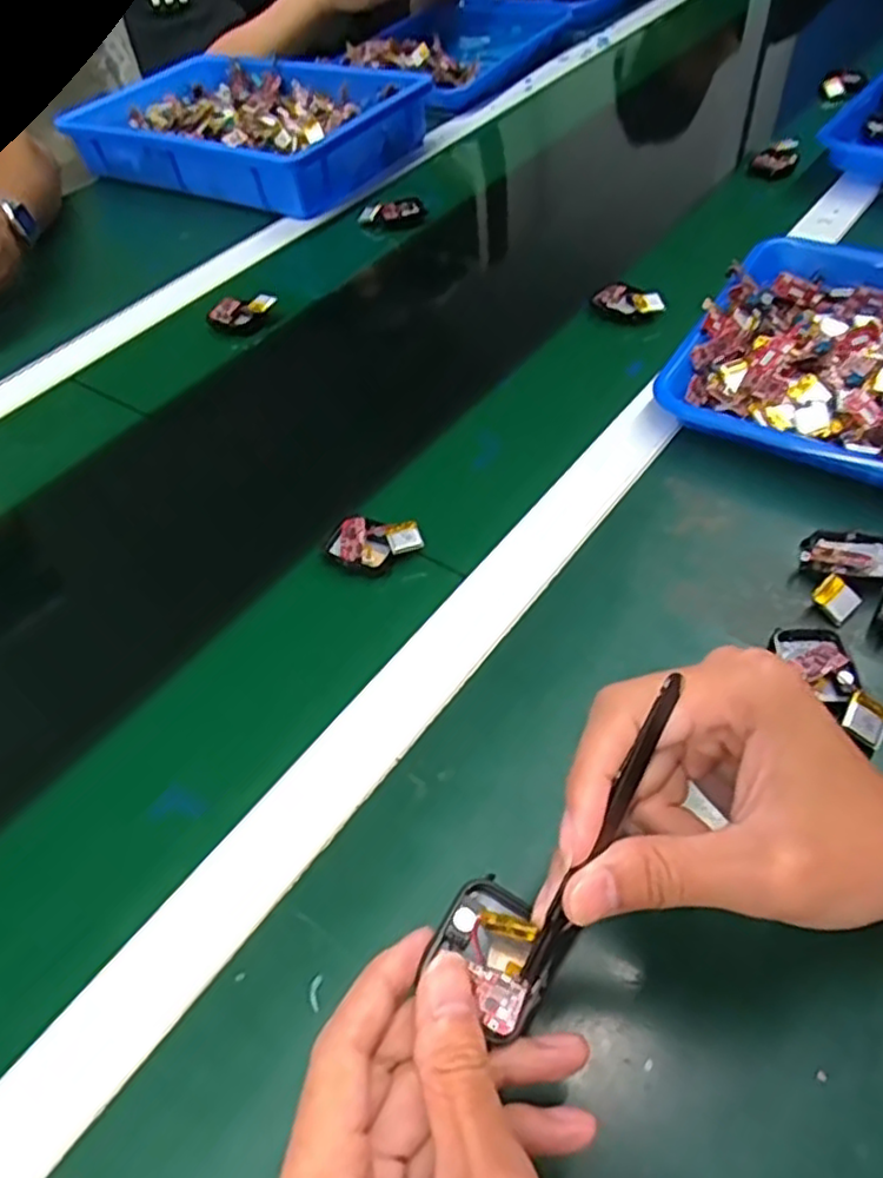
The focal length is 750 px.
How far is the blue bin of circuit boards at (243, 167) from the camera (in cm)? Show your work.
Endpoints: (57, 116), (404, 158)
Actual size ≈ 40.6 cm
Size in the image = √((404 - 57)² + (158 - 116)²) = 350 px
Distance = focal length × actual size / size in the image = 750 × 40.6 / 350 = 87.0 cm
